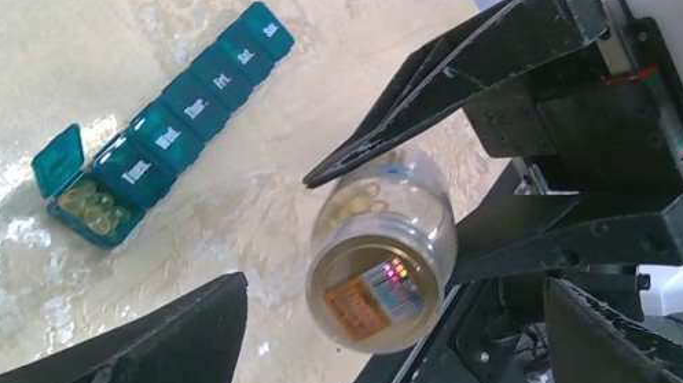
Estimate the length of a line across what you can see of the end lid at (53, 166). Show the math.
Real size: about 2.8 cm
Edge pixels: (37, 183), (81, 140)
Apparent size = sqrt((81 - 37)^2 + (183 - 140)^2) = 62 px
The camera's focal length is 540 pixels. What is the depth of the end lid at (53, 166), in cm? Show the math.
Depth = focal length * real size / apparent size = 540 * 2.8 / 62 = 24.4 cm
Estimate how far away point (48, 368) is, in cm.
8.2
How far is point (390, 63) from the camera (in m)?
0.507
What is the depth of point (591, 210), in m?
0.188
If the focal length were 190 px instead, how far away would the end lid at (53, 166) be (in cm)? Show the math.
Depth = focal length * real size / apparent size = 190 * 2.8 / 62 = 8.6 cm
